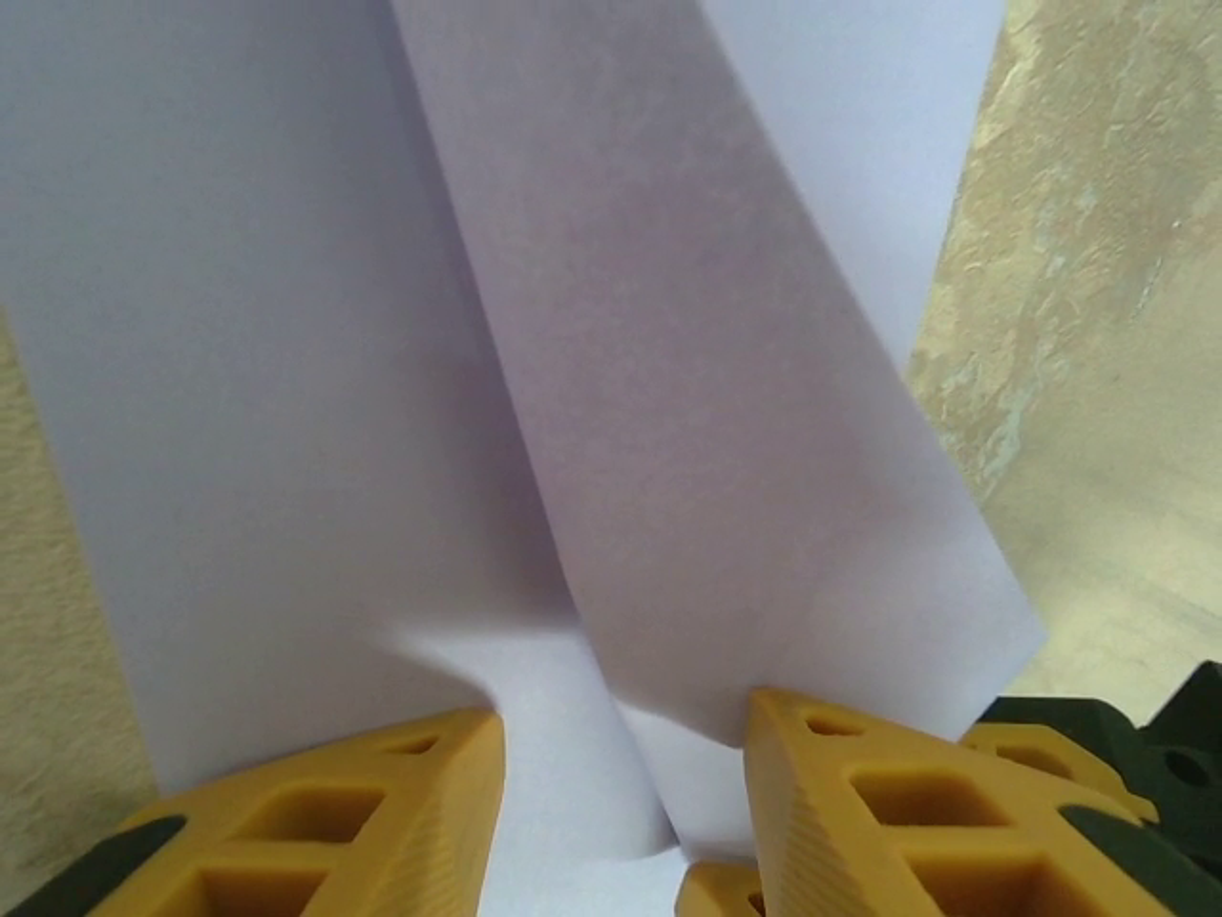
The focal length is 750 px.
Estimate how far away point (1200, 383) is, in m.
0.18
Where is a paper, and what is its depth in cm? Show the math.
Location: (760, 514)
Edge pixels: (529, 450), (848, 290)
Size in pixels = √((848 - 529)² + (450 - 290)²) = 357 px
Real size ≈ 4.1 cm
Depth = focal length × real size / size in pixels = 750 × 4.1 / 357 = 8.6 cm
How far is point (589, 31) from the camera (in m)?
0.06
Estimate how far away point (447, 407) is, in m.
0.07
